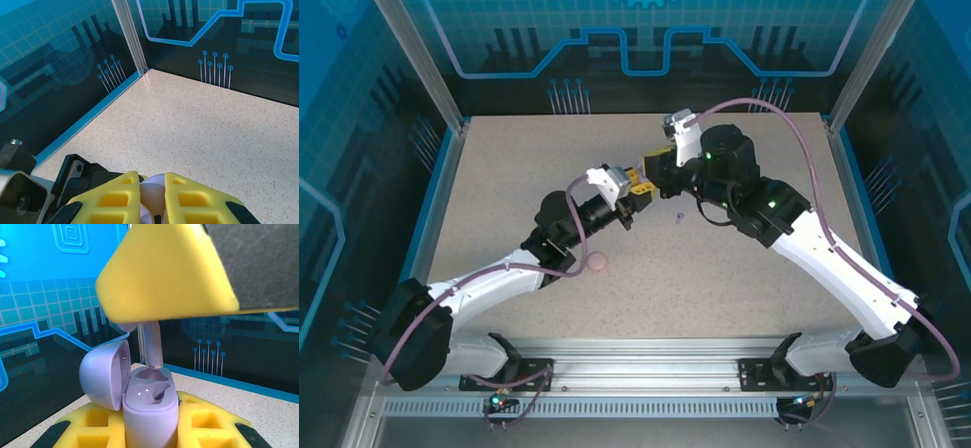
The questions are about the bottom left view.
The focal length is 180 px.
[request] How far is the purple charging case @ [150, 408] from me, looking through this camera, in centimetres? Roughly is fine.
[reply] 6 cm.
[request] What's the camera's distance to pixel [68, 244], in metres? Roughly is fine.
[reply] 0.55 m.
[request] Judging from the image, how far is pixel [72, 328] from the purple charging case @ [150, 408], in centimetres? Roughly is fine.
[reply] 60 cm.
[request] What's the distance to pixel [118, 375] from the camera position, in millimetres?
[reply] 67 mm.
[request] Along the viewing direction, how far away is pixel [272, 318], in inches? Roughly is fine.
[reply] 22 in.
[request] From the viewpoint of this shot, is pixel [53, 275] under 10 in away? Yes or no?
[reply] No.
